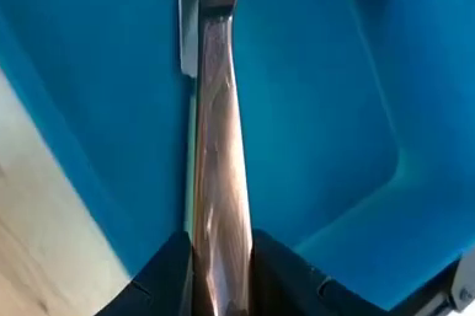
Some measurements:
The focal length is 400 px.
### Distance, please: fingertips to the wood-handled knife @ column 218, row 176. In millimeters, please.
25

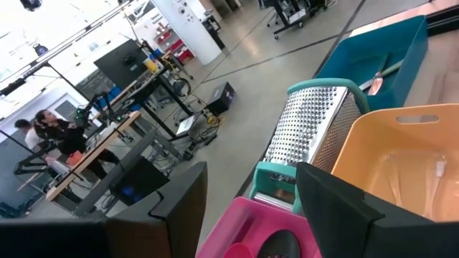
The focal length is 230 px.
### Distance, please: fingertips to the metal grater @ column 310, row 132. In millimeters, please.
299

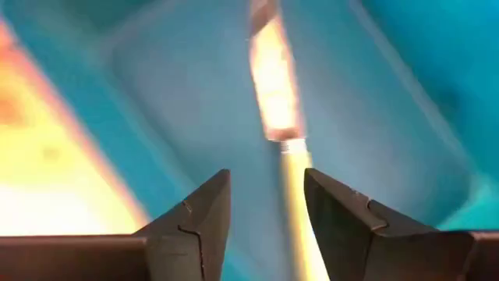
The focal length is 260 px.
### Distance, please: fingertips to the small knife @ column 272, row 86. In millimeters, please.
82

